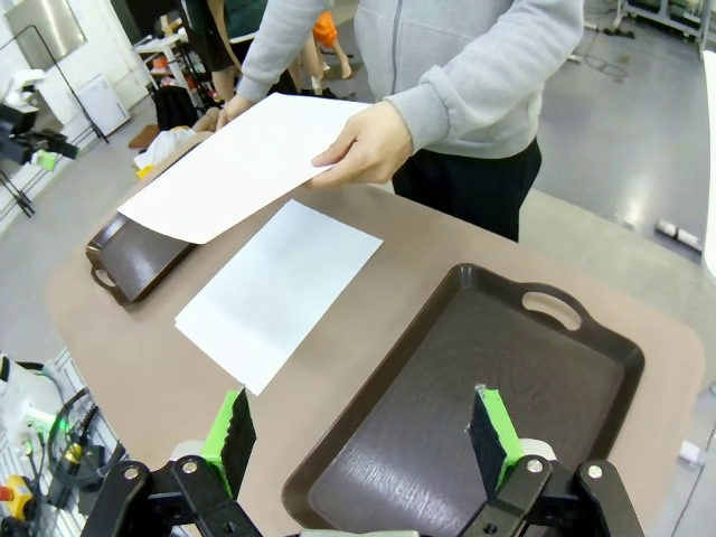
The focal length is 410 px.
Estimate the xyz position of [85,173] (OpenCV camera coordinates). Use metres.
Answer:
(-2.497, -0.962, 2.955)

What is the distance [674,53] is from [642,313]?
3.923 m

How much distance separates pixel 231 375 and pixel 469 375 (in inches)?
12.71

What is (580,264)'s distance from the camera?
4.990 ft

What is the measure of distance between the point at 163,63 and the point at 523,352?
3321mm

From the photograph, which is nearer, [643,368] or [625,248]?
[643,368]

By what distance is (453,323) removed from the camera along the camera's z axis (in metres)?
0.512

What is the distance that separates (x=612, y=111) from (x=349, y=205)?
7.727 feet

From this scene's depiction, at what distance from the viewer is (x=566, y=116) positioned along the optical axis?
210.6 cm

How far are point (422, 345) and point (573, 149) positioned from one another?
1967 mm

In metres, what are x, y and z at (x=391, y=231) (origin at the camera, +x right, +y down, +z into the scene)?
(0.046, -0.077, 0.629)

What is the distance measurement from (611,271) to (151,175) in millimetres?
1696

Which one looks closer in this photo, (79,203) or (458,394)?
(458,394)

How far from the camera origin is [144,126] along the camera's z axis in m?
3.154

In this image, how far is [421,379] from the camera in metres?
0.478

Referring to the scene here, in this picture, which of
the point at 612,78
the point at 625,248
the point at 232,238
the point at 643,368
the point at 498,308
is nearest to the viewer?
the point at 643,368

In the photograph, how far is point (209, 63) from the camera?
1.907 m

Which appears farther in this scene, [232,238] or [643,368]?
[232,238]

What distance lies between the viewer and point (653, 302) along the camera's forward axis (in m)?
1.338

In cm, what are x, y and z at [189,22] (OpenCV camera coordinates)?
(-84.6, -126.5, 156.7)

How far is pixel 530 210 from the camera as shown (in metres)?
1.737

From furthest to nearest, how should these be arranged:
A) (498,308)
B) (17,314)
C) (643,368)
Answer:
(17,314), (498,308), (643,368)

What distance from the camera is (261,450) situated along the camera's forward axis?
46.8 cm
